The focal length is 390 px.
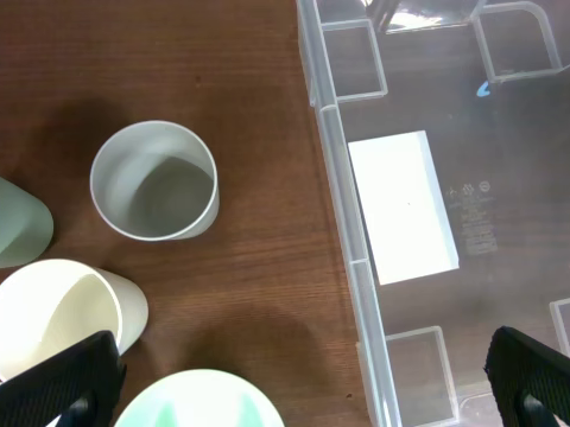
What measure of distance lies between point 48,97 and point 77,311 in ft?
0.61

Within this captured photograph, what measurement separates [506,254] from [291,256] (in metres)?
0.19

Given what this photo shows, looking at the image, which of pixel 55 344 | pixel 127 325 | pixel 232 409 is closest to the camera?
pixel 127 325

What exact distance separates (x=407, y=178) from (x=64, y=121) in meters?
0.30

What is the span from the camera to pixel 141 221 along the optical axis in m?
0.30

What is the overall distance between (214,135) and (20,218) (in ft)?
0.51

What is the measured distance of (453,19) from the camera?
14.17 inches

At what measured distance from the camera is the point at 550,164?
0.34m

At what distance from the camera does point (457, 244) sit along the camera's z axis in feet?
1.06

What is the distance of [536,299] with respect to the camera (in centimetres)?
31.8

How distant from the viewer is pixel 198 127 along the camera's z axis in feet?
1.12

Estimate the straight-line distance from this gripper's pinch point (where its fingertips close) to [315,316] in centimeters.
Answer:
22.6

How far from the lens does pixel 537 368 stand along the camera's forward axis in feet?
0.24

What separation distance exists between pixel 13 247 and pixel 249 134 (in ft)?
0.63

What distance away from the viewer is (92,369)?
0.09m

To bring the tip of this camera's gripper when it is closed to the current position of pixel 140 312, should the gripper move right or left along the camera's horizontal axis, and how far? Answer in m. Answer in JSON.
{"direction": "left", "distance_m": 0.109}

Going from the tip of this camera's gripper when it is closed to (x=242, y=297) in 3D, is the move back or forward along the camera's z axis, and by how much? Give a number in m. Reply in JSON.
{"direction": "forward", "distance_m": 0.221}

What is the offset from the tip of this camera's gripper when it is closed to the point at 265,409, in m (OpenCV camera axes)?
(-0.018, 0.102, 0.171)

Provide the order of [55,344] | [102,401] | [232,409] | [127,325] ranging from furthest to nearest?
[232,409] > [55,344] > [127,325] > [102,401]

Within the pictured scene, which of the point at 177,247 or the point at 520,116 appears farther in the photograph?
the point at 520,116

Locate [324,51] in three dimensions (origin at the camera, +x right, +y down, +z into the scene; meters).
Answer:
(0.022, -0.087, 0.205)

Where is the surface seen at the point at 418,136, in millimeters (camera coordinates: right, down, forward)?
(120, -68, 338)

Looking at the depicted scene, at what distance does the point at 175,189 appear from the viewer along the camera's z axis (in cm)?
32.9

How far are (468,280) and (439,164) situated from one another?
10.4cm

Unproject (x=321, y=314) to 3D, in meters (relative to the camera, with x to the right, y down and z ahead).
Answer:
(0.030, 0.083, 0.314)

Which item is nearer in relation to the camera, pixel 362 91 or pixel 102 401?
pixel 102 401

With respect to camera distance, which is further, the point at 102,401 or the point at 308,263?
the point at 308,263
